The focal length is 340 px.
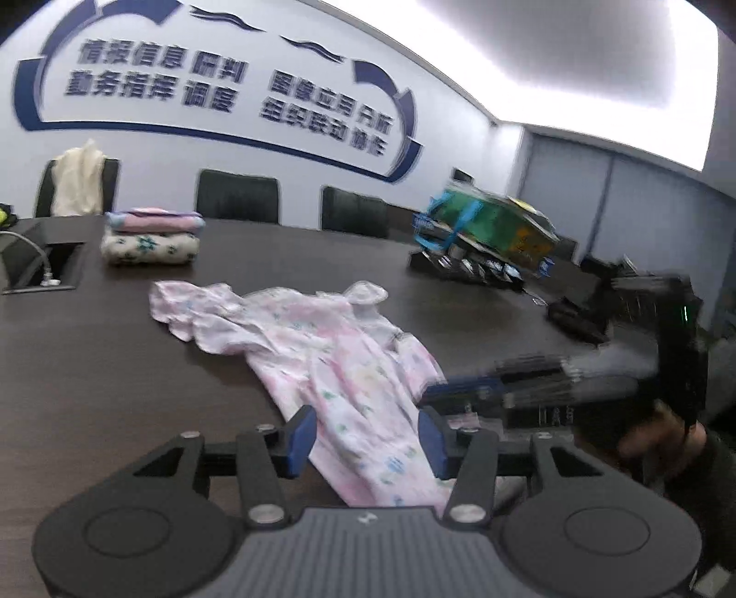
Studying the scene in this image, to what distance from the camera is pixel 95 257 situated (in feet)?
1.382

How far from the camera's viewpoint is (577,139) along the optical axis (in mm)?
3371

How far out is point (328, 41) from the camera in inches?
86.72

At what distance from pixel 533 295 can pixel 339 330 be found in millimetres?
1088

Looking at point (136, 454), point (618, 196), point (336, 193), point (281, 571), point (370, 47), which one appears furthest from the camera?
point (618, 196)

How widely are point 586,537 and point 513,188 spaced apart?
4990 millimetres

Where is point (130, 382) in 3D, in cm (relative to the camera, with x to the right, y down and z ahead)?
(-17.5, 3.5, 20.5)

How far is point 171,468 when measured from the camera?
0.082 metres

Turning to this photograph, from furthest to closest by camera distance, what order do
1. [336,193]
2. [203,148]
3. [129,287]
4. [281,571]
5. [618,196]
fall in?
[618,196], [203,148], [336,193], [129,287], [281,571]

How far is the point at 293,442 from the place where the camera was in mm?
115

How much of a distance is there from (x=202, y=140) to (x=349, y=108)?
4.607 ft

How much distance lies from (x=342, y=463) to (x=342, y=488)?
20mm

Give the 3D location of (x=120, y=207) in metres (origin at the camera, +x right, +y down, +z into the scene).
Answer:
(-1.802, -0.922, 1.874)

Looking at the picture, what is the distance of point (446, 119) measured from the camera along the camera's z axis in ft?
11.289

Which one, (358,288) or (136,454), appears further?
(358,288)

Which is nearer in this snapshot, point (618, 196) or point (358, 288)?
point (358, 288)

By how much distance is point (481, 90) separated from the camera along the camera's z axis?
3.405 meters

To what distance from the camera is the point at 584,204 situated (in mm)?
3541

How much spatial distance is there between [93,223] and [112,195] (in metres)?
0.989

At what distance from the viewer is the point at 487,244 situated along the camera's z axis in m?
0.842

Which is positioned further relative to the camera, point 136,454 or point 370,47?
point 370,47

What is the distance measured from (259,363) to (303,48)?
3.122 m

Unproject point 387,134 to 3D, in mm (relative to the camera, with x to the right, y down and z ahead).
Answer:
(190, -2044, 3078)
